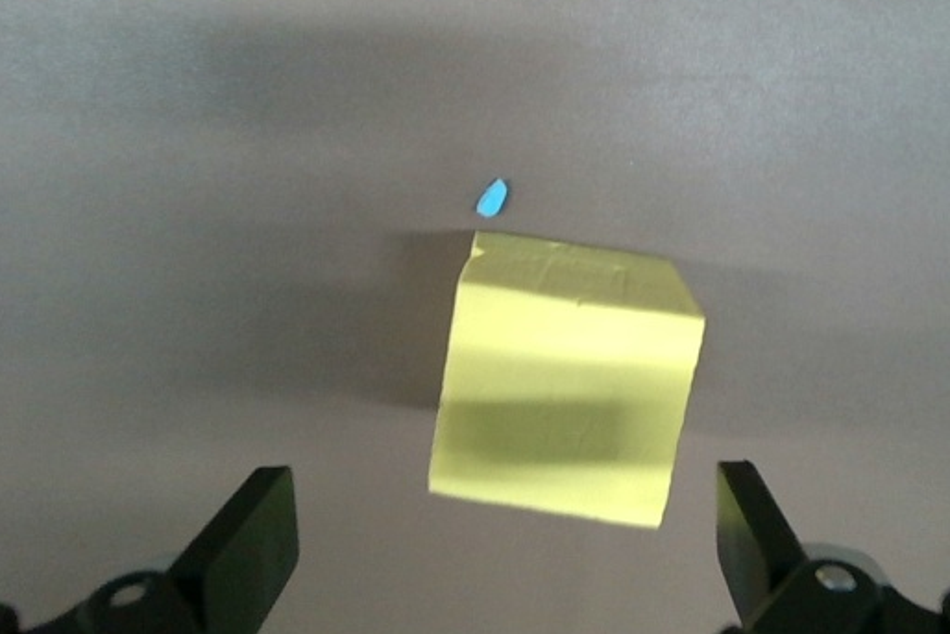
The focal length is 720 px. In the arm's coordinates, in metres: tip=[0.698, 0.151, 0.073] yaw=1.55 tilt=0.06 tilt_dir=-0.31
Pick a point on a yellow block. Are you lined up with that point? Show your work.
Yellow block: at (573, 342)
Going straight down, the gripper lands at: (513, 425)
Offset right in the picture ≈ 0.016 m
Offset up in the picture ≈ 0.022 m
Picture right, in the arm's axes = (cos(yaw), sin(yaw)) = (cos(1.55), sin(1.55)) = (0.021, 1.000)
Picture up, in the arm's axes = (-sin(yaw), cos(yaw)) = (-1.000, 0.021)
Move = offset right · picture right + offset up · picture up = 0.016 · (0.021, 1.000) + 0.022 · (-1.000, 0.021) = (-0.022, 0.016) m
Target = tip + move = (0.698, 0.151) + (-0.022, 0.016) = (0.676, 0.167) m
Distance to move = √((-0.022)² + 0.016²) = 0.027 m
Lined up (within 0.02 m)? 0.027 ≥ 0.02, so no
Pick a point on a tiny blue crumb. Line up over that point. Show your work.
Tiny blue crumb: at (490, 204)
Going straight down, the gripper lands at: (513, 425)
Offset right in the picture ≈ -0.010 m
Offset up in the picture ≈ 0.050 m
Picture right, in the arm's axes = (cos(yaw), sin(yaw)) = (cos(1.55), sin(1.55)) = (0.021, 1.000)
Picture up, in the arm's axes = (-sin(yaw), cos(yaw)) = (-1.000, 0.021)
Move = offset right · picture right + offset up · picture up = -0.010 · (0.021, 1.000) + 0.050 · (-1.000, 0.021) = (-0.050, -0.009) m
Target = tip + move = (0.698, 0.151) + (-0.050, -0.009) = (0.648, 0.142) m
Distance to move = √((-0.050)² + (-0.009)²) = 0.051 m
Lined up already (within 0.02 m)? 0.051 ≥ 0.02, so no
